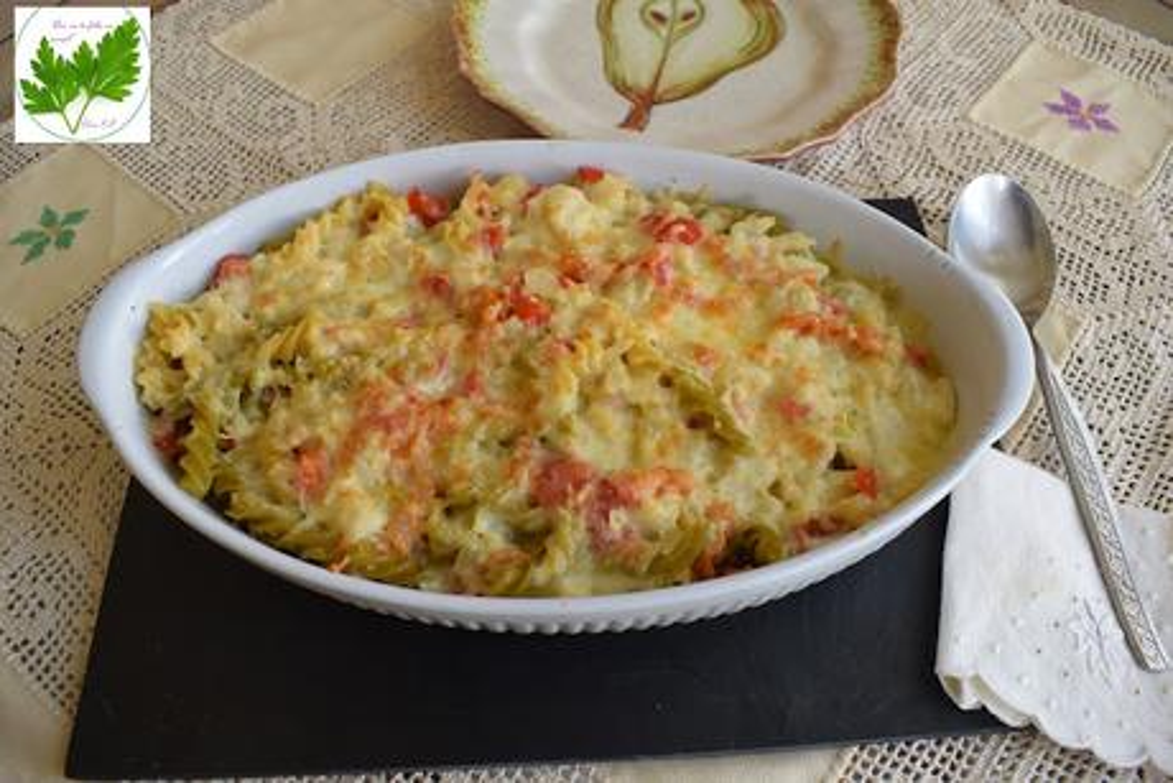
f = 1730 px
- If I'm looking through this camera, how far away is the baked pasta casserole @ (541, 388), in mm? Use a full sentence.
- From the lens, the baked pasta casserole @ (541, 388) is about 587 mm away.
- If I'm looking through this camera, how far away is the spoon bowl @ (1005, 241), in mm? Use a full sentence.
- From the lens, the spoon bowl @ (1005, 241) is about 702 mm away.
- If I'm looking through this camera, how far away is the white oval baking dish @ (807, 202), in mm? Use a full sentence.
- From the lens, the white oval baking dish @ (807, 202) is about 649 mm away.
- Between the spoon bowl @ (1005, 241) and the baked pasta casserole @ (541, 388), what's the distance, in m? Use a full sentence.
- The spoon bowl @ (1005, 241) and the baked pasta casserole @ (541, 388) are 0.23 m apart.
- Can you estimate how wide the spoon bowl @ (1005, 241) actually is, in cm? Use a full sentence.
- The real width of the spoon bowl @ (1005, 241) is roughly 4 cm.
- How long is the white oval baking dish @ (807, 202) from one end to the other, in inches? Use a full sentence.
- The true length of the white oval baking dish @ (807, 202), not its pixel size, is 13 in.
